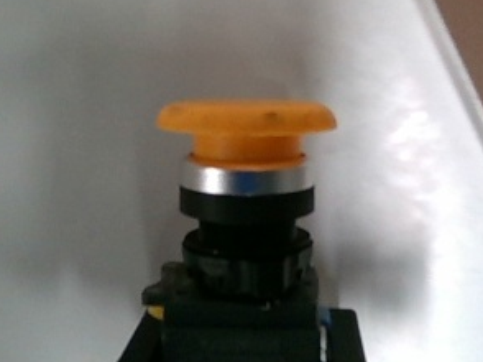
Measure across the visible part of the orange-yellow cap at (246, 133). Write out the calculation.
Real size ≈ 1.5 cm
Opposite edges: (246, 101), (246, 170)
Size in pixels = 170 − 101 = 69 px
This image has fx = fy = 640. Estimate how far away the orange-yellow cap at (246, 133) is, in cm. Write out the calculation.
Distance = focal length × real size ÷ size in pixels = 640 × 1.5 ÷ 69 = 13.9 cm
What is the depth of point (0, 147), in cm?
17.2
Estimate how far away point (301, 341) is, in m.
0.129
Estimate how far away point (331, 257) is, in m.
0.171
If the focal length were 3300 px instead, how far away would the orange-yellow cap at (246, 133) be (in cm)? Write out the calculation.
Distance = focal length × real size ÷ size in pixels = 3300 × 1.5 ÷ 69 = 71.7 cm
